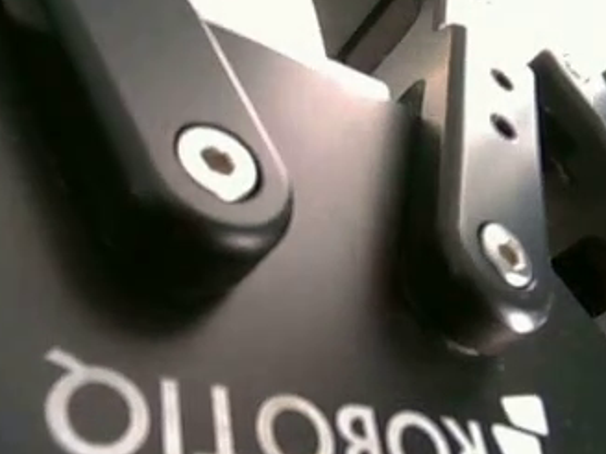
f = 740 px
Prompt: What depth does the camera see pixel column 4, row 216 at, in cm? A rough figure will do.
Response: 6

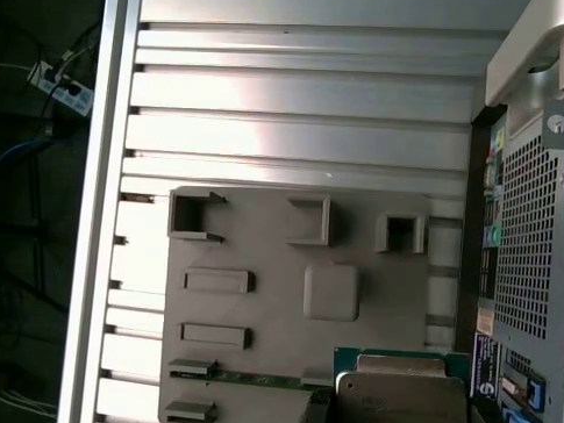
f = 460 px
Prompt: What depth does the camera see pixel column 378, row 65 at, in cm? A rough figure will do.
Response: 39

